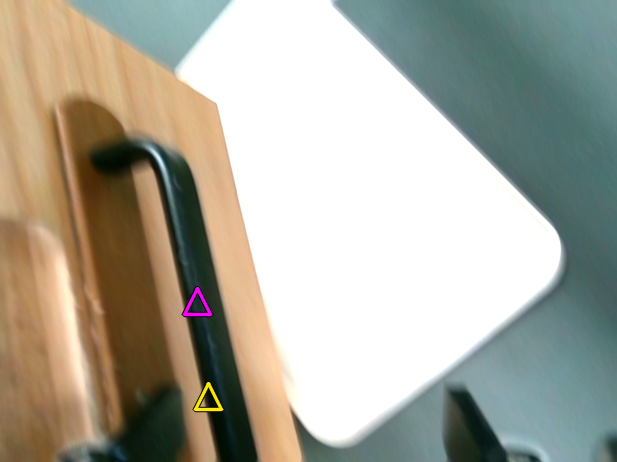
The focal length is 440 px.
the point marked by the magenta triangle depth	155 millimetres
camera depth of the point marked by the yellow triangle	143 millimetres
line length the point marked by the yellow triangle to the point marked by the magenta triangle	32 millimetres
